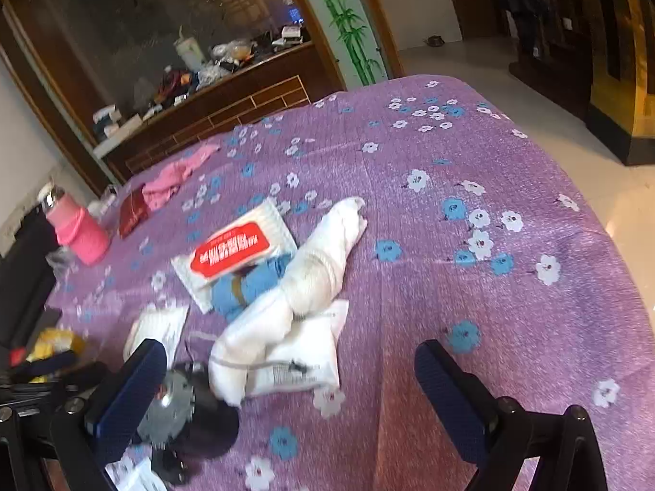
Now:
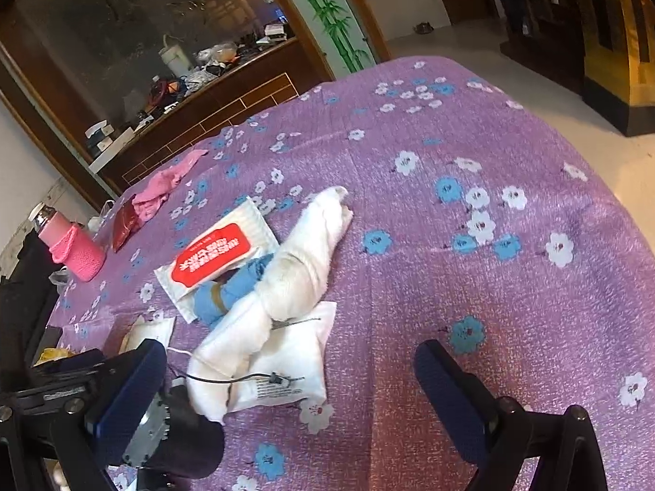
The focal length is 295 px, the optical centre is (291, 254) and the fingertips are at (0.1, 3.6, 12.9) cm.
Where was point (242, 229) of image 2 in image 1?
[261, 228]
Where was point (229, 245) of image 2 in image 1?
[248, 242]
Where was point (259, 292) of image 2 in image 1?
[283, 287]
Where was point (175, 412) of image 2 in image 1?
[197, 395]
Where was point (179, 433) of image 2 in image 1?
[200, 416]
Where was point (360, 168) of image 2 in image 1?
[374, 181]
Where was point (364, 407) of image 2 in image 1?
[373, 396]
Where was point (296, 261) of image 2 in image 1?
[318, 262]
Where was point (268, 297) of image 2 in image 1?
[292, 293]
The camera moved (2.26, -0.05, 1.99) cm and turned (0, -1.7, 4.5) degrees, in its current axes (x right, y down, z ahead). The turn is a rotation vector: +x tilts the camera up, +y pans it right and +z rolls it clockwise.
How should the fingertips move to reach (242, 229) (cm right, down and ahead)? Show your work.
In image 1: (261, 228)
Lens distortion: small
Corrected for the turn = (261, 228) rotated by (0, 1.7, -4.5) degrees = (268, 230)
Parallax in x = 268 - 242 = 26 px
Pixels from centre = 268 - 291 = -23 px
Depth = (focal length * move right - pixels from centre * move ahead) / parallax = (295 * 2.26 - (-23) * 1.99) / 26 = (666.7 - (-45.77)) / 26 = 712.47 / 26 = 27.4 cm
Right of the camera = (x - centre x) * depth / focal length = (242 - 291) * 27.4 / 295 = -4.6 cm
Down from the camera = (y - centre y) * depth / focal length = (229 - 254) * 27.4 / 295 = -2.3 cm
Offset = (right, down, depth) - fingertips = (-4.6, -2.3, 27.4) - (0.1, 3.6, 12.9) = (-4.7, -5.9, 14.5) cm
If I closed now, would that point be between the fingertips? no
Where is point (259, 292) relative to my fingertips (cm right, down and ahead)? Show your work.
In image 1: (283, 287)
Lens distortion: small
Corrected for the turn = (283, 287) rotated by (0, 1.7, -4.5) degrees = (294, 287)
Parallax in x = 294 - 259 = 35 px
Pixels from centre = 294 - 291 = 3 px
Depth = (focal length * move right - pixels from centre * move ahead) / parallax = (295 * 2.26 - 3 * 1.99) / 35 = (666.7 - 5.97) / 35 = 660.73 / 35 = 18.9 cm
Right of the camera = (x - centre x) * depth / focal length = (259 - 291) * 18.9 / 295 = -2.1 cm
Down from the camera = (y - centre y) * depth / focal length = (292 - 254) * 18.9 / 295 = 2.4 cm
Offset = (right, down, depth) - fingertips = (-2.1, 2.4, 18.9) - (0.1, 3.6, 12.9) = (-2.2, -1.2, 6.0) cm
If I closed now, would that point be between the fingertips? no
